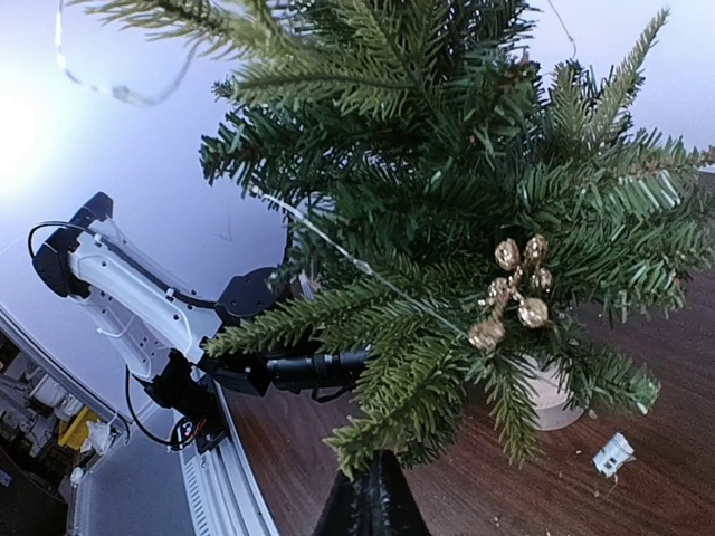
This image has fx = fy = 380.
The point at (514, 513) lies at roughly 25.3 cm from the camera.
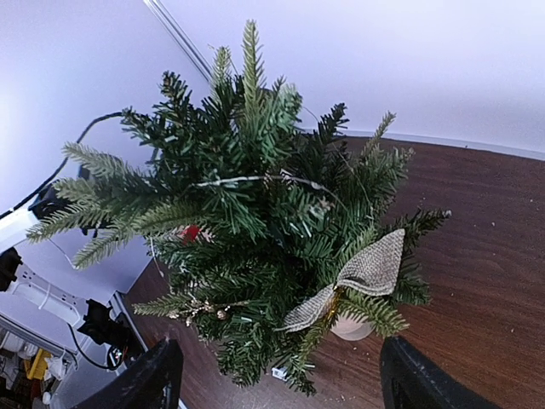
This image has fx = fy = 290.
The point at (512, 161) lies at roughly 40.7 cm from the camera.
